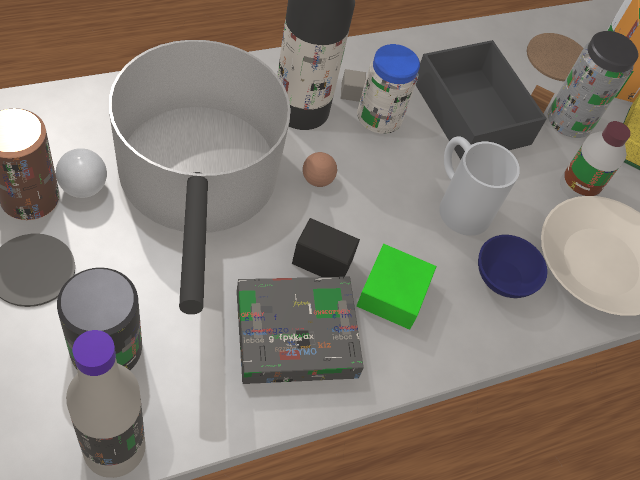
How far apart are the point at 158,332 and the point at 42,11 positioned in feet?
5.053

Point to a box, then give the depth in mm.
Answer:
(396,286), 890 mm

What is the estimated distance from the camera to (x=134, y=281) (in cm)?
88.5

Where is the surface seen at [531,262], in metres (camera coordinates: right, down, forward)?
(0.254, 0.027, 0.958)

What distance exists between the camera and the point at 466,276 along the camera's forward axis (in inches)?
37.56

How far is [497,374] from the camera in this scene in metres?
0.890

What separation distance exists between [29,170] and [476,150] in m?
0.503

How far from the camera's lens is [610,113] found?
1.141 m

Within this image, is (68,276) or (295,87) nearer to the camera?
(68,276)

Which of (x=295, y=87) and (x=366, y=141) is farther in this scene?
(x=366, y=141)

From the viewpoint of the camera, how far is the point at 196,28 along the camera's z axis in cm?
215.8

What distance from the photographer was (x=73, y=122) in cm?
99.0

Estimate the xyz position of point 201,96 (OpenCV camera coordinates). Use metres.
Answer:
(-0.151, -0.182, 1.013)

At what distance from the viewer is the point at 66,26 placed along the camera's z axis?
2.091m

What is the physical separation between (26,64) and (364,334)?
57.71 inches

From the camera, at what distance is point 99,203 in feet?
3.060

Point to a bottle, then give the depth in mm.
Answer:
[105, 407], 639 mm

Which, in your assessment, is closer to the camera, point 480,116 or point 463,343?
point 463,343

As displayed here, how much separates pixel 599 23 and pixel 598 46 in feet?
0.927
